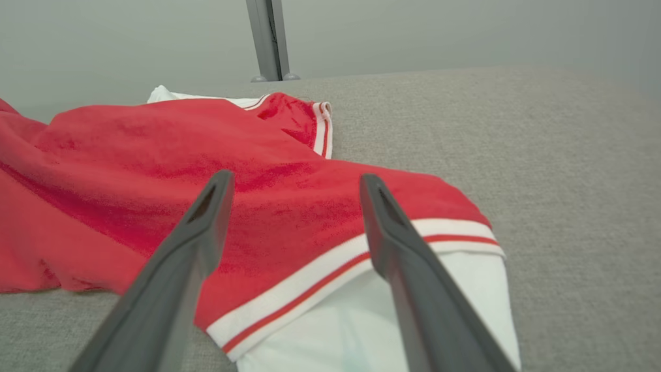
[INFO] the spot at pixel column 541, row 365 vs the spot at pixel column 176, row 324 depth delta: 3 inches
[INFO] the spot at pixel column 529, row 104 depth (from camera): 12 inches
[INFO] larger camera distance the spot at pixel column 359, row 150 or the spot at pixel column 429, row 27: The spot at pixel column 429, row 27
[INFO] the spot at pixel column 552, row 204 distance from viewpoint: 8 inches
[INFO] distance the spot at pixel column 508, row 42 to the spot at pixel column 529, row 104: 15 inches
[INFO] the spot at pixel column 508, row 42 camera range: 24 inches
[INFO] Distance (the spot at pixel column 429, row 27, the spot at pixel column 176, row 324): 25 inches
